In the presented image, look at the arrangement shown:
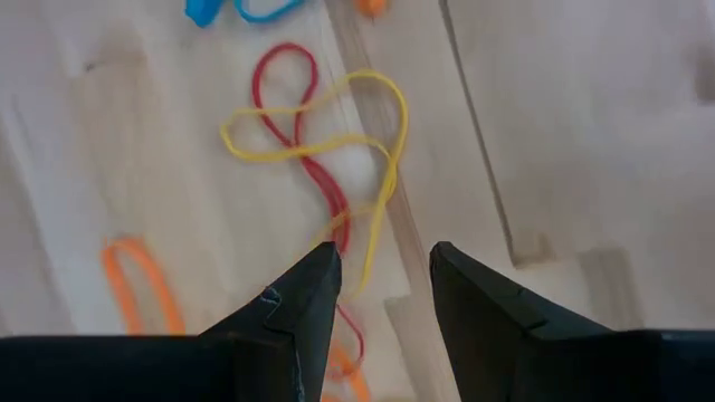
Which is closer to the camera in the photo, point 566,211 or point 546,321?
point 546,321

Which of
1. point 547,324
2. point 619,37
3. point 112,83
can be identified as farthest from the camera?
point 112,83

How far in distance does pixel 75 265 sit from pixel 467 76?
0.697ft

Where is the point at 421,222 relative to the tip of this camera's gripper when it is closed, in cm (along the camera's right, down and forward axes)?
(1.7, -0.9, 4.6)

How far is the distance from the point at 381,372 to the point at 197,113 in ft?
0.477

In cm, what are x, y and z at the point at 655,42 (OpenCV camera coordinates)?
(11.0, -5.8, 13.3)

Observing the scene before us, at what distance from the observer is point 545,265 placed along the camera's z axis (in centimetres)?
14.8

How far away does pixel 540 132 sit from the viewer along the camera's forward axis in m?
0.143

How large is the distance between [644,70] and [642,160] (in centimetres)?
3.3

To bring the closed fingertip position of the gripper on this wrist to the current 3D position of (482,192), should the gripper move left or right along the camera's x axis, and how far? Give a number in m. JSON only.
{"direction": "right", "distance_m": 0.040}

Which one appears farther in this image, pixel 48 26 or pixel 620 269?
pixel 48 26

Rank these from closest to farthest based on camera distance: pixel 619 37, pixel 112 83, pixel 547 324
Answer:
pixel 547 324
pixel 619 37
pixel 112 83

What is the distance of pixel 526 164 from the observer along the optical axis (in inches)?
5.72

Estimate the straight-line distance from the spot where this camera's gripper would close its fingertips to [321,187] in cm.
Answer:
6.2

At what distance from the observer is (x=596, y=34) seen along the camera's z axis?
0.136 m

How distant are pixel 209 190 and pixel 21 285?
0.126 m

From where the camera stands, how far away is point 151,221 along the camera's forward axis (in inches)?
6.98

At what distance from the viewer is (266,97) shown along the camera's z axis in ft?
0.526

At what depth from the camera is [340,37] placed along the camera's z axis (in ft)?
0.499

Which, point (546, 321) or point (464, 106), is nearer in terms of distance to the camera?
point (546, 321)

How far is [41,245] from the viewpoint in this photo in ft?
0.623

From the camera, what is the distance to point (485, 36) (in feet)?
0.468

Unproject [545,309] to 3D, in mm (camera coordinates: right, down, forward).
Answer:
(35, 21, 67)

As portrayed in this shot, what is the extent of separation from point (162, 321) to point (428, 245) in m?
0.137

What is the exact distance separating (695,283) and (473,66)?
12.0 cm

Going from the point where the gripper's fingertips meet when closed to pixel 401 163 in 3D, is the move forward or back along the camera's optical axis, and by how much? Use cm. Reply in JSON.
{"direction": "forward", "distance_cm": 4.4}

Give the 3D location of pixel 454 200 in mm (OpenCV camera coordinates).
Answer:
(40, 0, 152)
